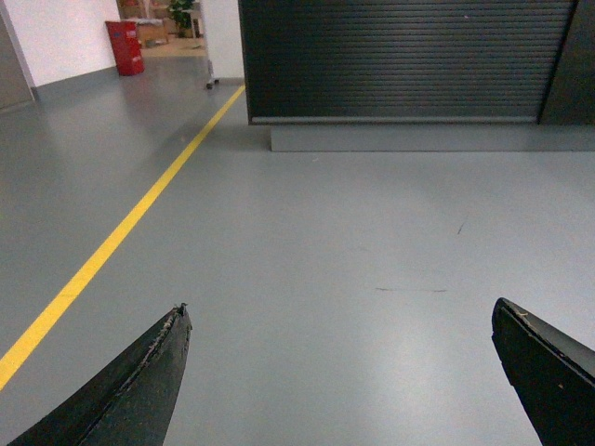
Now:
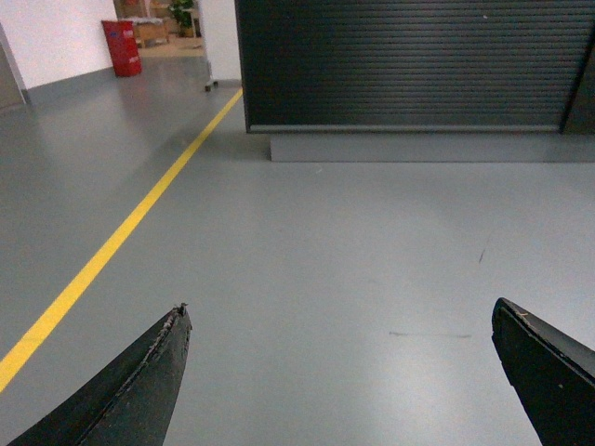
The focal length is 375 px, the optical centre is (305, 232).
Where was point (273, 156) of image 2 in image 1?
[274, 147]
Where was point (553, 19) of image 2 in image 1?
[531, 18]
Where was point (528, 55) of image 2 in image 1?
[509, 51]
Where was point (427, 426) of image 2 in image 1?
[408, 361]
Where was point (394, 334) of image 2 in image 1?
[382, 292]
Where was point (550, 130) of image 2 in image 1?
[529, 121]
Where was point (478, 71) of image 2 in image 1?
[463, 66]
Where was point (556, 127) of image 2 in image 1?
[533, 118]
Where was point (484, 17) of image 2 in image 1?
[468, 16]
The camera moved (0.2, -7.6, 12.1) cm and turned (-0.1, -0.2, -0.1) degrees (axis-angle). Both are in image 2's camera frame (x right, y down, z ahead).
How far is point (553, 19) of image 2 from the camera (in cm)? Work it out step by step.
Match in image 1: (531, 18)
Lens distortion: small
Corrected for the turn = (531, 18) rotated by (0.1, 0.2, 0.1) degrees = (533, 17)
Parallax in x = 533 - 553 = -20 px
Pixels from centre = 533 - 305 = 228 px
Depth = (focal length * move right - pixels from centre * move ahead) / parallax = (375 * 0.2 - 228 * 12.1) / (-20) = (75 - 2758.8) / (-20) = -2683.8 / (-20) = 134.2 cm
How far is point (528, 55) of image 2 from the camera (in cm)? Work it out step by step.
Match in image 1: (509, 51)
Lens distortion: small
Corrected for the turn = (509, 51) rotated by (0.1, 0.2, 0.1) degrees = (511, 50)
Parallax in x = 511 - 528 = -17 px
Pixels from centre = 511 - 305 = 206 px
Depth = (focal length * move right - pixels from centre * move ahead) / parallax = (375 * 0.2 - 206 * 12.1) / (-17) = (75 - 2492.6) / (-17) = -2417.6 / (-17) = 142.2 cm
